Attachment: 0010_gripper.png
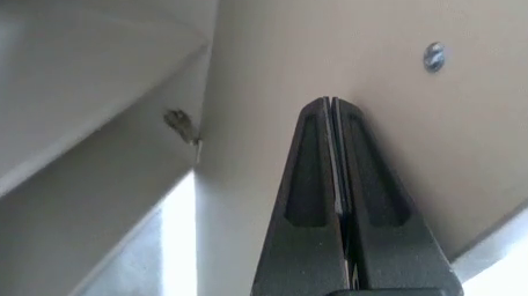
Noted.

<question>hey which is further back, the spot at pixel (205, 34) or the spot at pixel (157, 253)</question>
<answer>The spot at pixel (157, 253)</answer>
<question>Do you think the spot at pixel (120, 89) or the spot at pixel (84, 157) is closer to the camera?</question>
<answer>The spot at pixel (120, 89)</answer>
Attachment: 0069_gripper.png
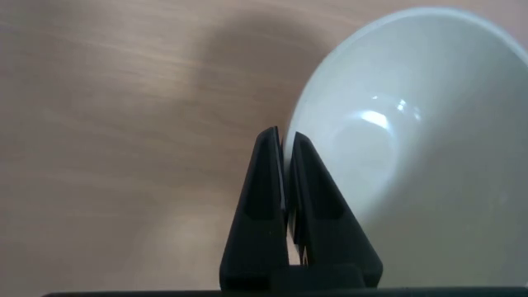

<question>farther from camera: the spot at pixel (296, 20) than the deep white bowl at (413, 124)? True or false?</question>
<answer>True</answer>
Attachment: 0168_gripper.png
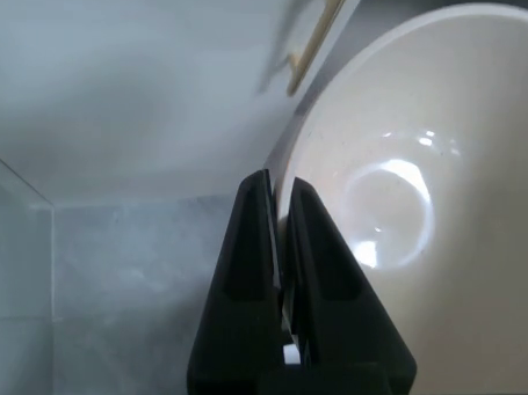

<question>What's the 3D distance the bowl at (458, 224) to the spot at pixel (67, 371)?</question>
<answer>About 80.5 centimeters</answer>
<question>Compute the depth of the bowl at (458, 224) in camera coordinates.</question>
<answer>About 17.3 centimeters</answer>
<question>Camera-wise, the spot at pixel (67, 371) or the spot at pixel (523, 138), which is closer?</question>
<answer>The spot at pixel (523, 138)</answer>
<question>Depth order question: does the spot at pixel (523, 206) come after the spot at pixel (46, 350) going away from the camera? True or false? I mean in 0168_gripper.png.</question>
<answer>False</answer>
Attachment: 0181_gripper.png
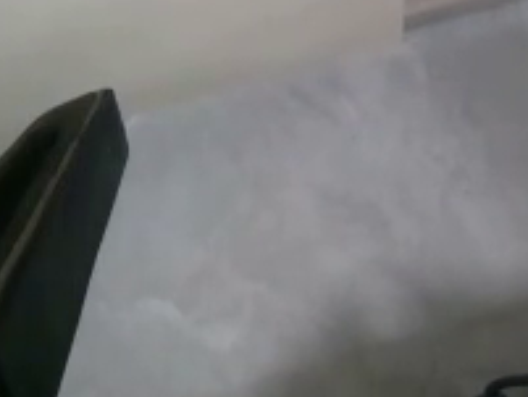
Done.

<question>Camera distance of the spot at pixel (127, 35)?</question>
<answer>About 53.3 centimeters</answer>
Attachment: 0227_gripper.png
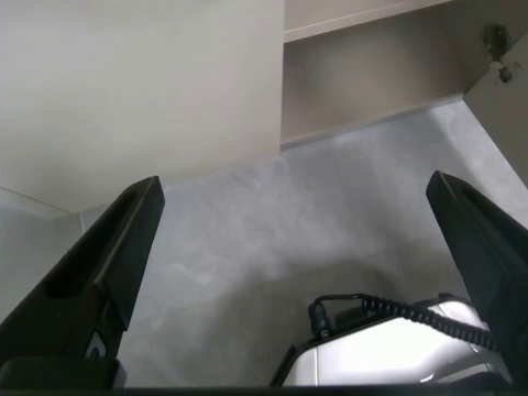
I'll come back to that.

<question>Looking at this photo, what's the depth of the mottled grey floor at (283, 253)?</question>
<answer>About 72.3 centimeters</answer>
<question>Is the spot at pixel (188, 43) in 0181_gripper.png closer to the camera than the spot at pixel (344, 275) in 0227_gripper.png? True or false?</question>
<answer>True</answer>
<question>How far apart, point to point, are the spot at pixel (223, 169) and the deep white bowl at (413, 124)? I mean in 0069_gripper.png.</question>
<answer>About 11.6 centimeters</answer>
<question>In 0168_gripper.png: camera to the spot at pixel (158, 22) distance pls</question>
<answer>About 29.1 centimeters</answer>
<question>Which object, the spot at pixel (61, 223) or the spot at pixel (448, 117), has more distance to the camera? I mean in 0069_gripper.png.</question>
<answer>The spot at pixel (448, 117)</answer>
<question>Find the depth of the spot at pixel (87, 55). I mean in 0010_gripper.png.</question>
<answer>About 40.6 centimeters</answer>
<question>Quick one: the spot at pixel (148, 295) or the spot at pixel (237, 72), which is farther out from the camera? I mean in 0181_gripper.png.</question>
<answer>The spot at pixel (148, 295)</answer>
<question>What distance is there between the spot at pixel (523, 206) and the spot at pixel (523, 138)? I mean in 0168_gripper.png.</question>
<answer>About 2.9 centimeters</answer>
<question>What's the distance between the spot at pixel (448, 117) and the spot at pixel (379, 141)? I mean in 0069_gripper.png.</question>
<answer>About 3.9 centimeters</answer>
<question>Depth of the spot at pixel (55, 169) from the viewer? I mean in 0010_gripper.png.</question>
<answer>About 59.7 centimeters</answer>
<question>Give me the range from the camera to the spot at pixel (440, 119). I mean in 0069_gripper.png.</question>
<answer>About 15.5 centimeters</answer>
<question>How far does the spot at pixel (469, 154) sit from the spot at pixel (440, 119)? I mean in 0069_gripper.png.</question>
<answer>About 2.4 centimeters</answer>
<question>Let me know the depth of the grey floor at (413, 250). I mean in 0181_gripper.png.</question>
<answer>About 72.2 centimeters</answer>
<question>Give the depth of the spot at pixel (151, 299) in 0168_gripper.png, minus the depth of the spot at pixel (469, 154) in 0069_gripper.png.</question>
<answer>65.0 centimeters</answer>
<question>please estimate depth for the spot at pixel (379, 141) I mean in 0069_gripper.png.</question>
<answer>About 16.5 centimeters</answer>
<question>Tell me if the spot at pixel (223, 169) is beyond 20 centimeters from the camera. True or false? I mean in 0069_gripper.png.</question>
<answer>False</answer>
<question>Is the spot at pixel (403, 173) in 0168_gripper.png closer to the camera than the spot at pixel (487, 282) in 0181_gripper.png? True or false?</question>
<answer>True</answer>
